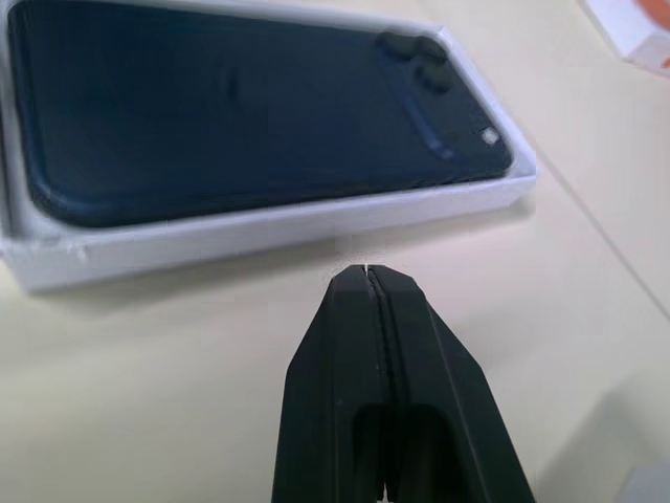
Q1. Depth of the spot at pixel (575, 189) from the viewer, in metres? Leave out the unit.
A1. 0.215

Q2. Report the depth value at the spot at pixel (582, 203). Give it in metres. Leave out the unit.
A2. 0.211

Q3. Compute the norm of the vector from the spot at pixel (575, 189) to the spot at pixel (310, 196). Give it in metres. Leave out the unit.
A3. 0.165

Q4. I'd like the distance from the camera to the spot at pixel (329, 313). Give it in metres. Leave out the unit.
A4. 0.073

